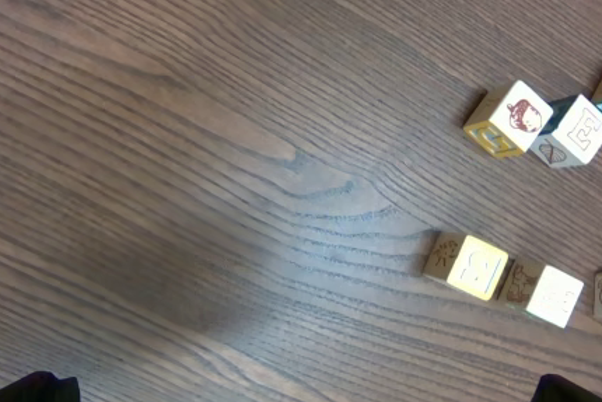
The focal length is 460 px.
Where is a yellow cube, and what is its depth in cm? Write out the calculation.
Pixel: (466, 264)
Edge pixels: (432, 249), (501, 277)
Size in pixels = √((501 − 432)² + (277 − 249)²) = 74 px
True size ≈ 4.2 cm
Depth = focal length × true size ÷ size in pixels = 460 × 4.2 ÷ 74 = 26.1 cm
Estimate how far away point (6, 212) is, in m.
0.245
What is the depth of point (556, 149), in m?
0.277
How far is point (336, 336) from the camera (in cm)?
28.3
